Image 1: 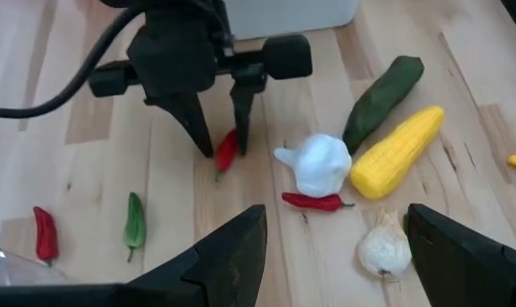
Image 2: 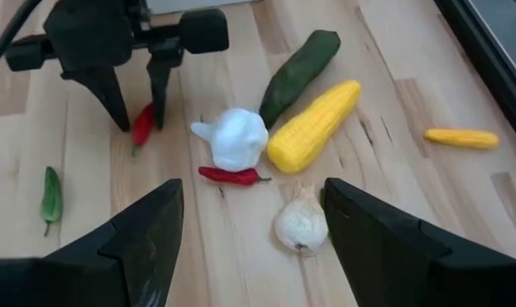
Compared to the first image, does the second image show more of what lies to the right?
yes
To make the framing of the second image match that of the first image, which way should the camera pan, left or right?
left
